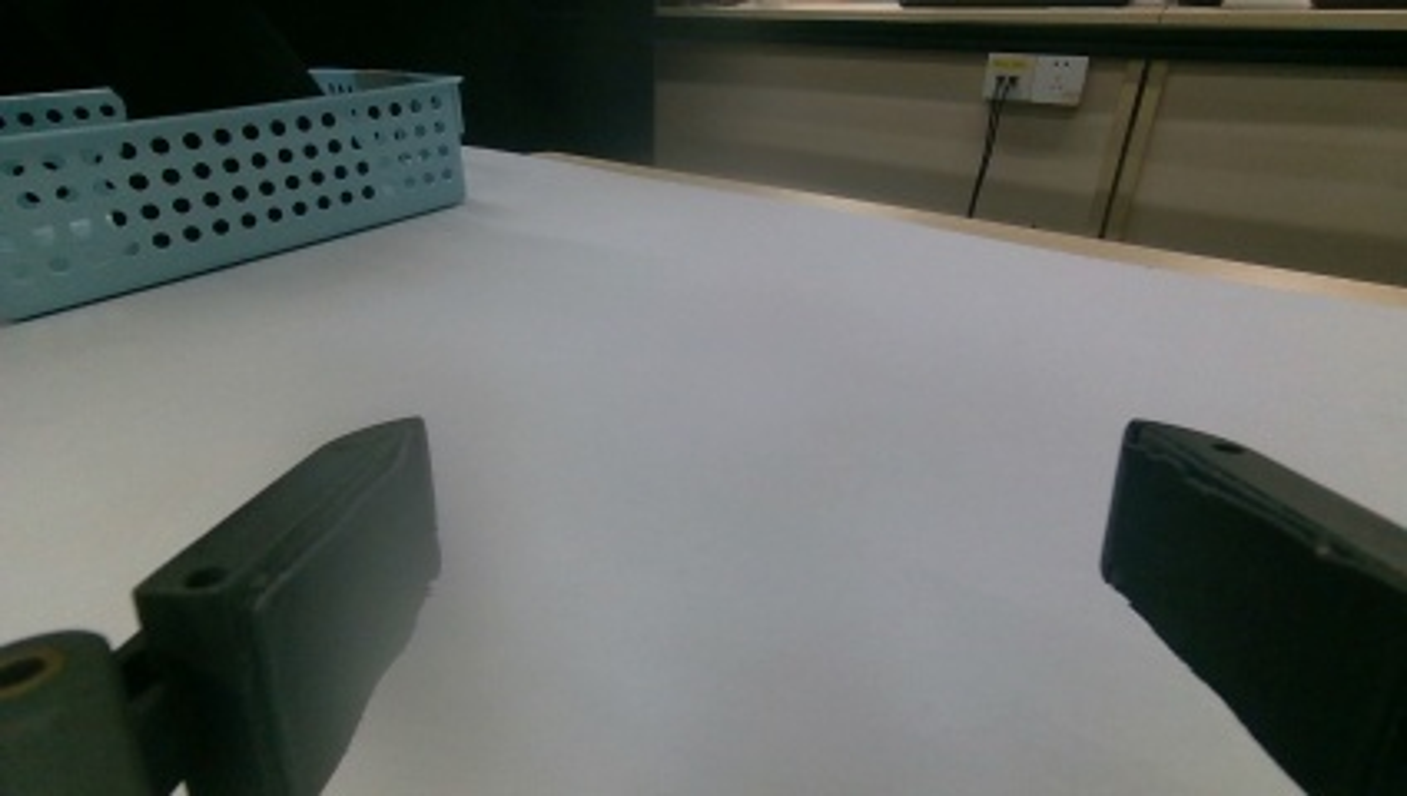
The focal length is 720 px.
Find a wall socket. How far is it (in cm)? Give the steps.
Position in the image: (1027, 77)
Edges: (987, 79), (1086, 79)
Apparent span = 1086 − 987 = 99 px
Actual span ≈ 16.8 cm
Depth = focal length × actual span ÷ apparent span = 720 × 16.8 ÷ 99 = 122.2 cm
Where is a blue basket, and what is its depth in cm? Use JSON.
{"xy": [200, 164], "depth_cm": 38.0}
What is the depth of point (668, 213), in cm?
48.6
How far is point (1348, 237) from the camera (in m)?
1.184
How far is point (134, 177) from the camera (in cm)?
36.2
